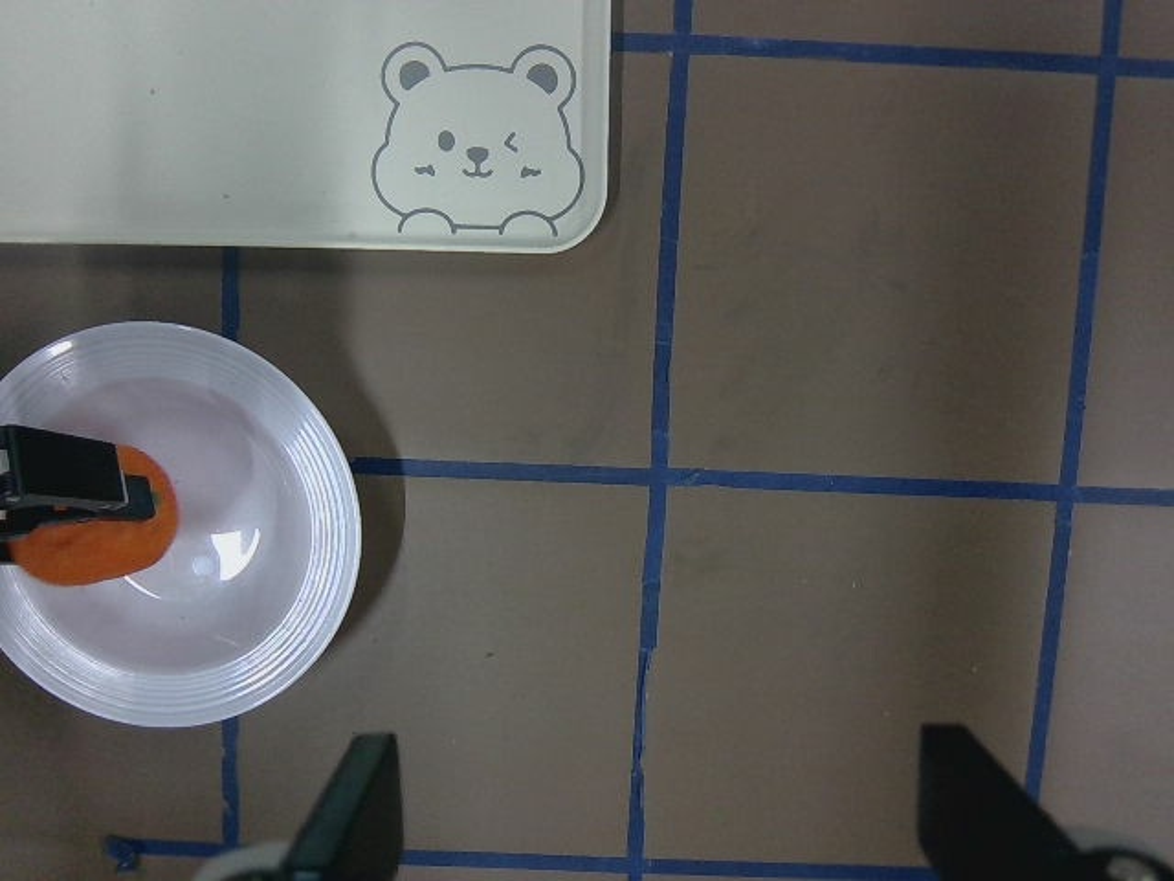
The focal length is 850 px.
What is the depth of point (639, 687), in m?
0.506
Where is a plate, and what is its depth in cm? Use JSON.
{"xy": [189, 641], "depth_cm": 48.6}
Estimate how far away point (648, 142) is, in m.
0.469
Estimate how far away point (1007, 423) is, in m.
0.490
